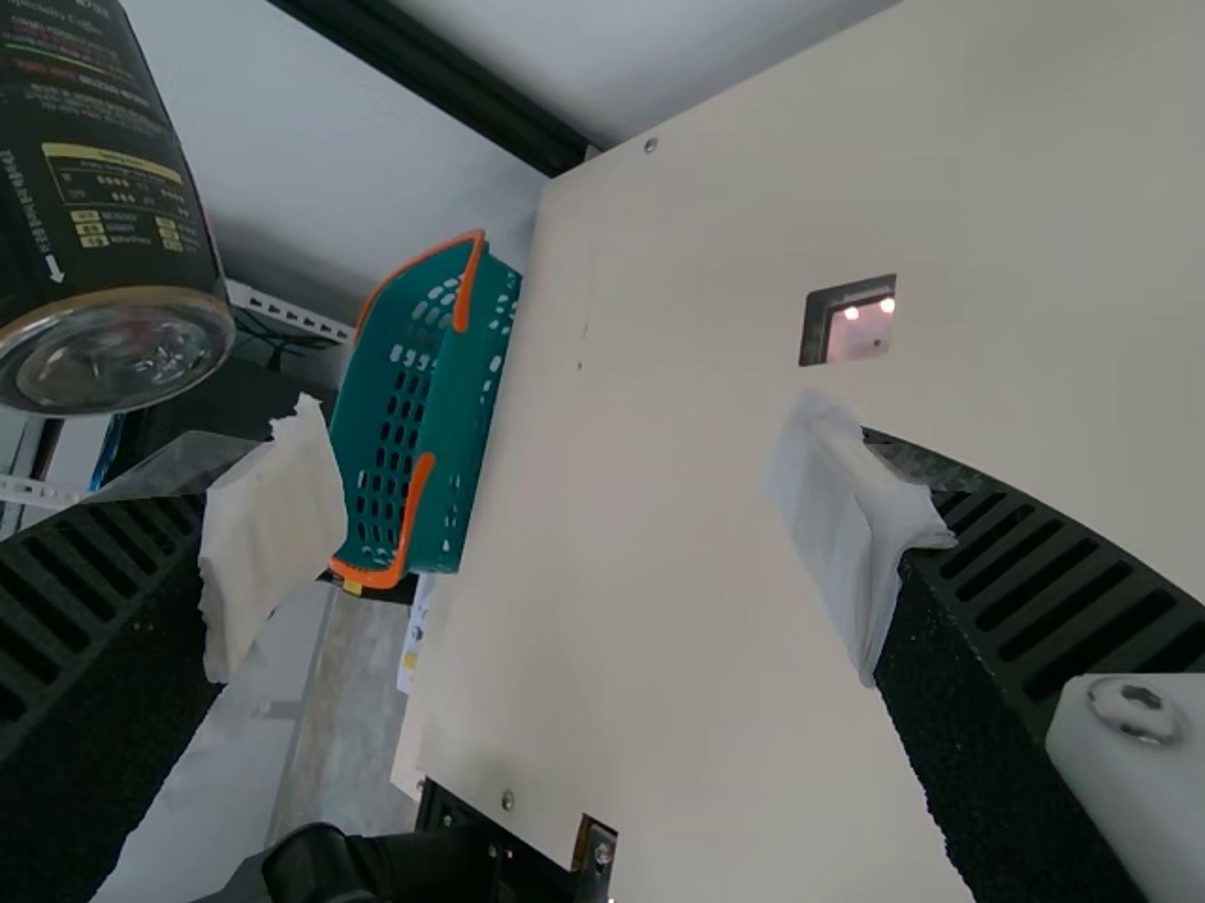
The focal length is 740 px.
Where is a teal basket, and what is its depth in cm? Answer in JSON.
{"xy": [445, 412], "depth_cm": 71.8}
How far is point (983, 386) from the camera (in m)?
0.372
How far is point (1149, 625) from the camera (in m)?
0.069
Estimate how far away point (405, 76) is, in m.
0.660
